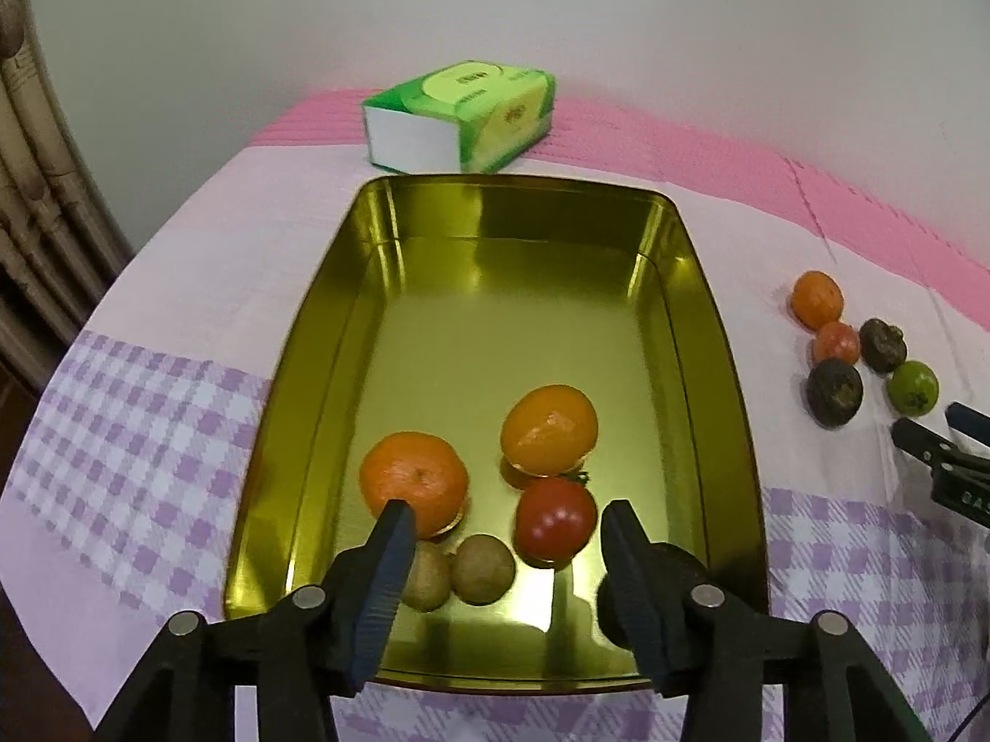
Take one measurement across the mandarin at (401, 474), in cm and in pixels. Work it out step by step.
Real span ≈ 4.1 cm
Opposite edges: (365, 456), (465, 506)
Span in the image = √((465 - 365)² + (506 - 456)²) = 112 px
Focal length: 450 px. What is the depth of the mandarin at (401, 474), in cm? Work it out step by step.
Depth = focal length · real span / span in the image = 450 · 4.1 / 112 = 16.5 cm
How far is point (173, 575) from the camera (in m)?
0.151
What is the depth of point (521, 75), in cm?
29.2
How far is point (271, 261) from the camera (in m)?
0.256
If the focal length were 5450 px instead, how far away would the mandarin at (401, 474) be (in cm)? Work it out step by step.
Depth = focal length · real span / span in the image = 5450 · 4.1 / 112 = 199.5 cm
